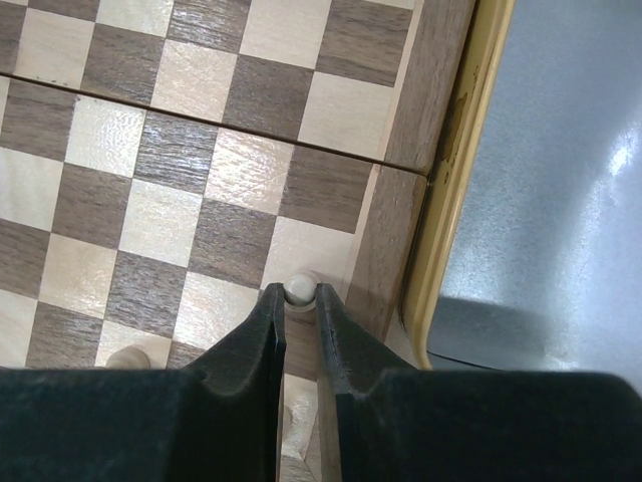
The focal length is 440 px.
What distance separates the spot at column 33, row 359 from the camera?
1: 17.9 centimetres 2: 9.1 centimetres
1: 17.9 centimetres
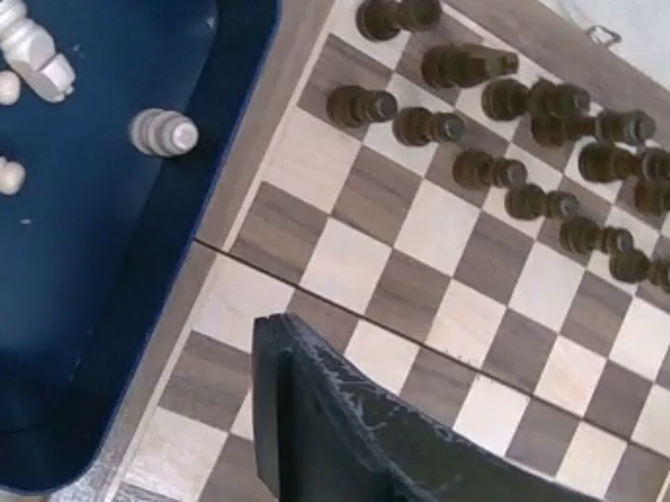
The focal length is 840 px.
What distance separates the spot at column 213, row 230 from the camera?
1: 29.2 centimetres 2: 112.1 centimetres 3: 14.9 centimetres 4: 57.2 centimetres
1: 29.2 centimetres
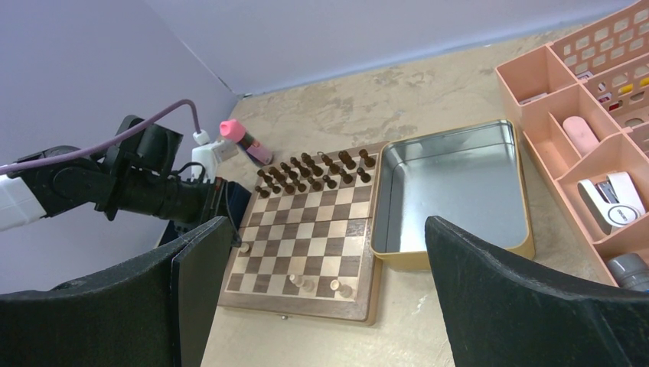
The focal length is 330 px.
What distance separates the spot at column 168, row 166 from the camera?
1: 43.2 centimetres 2: 78.6 centimetres
1: 43.2 centimetres
